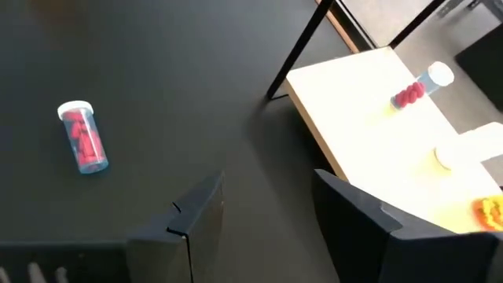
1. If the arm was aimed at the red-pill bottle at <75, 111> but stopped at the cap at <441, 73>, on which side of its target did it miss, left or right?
Right
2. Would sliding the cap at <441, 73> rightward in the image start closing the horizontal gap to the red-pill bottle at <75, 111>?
No
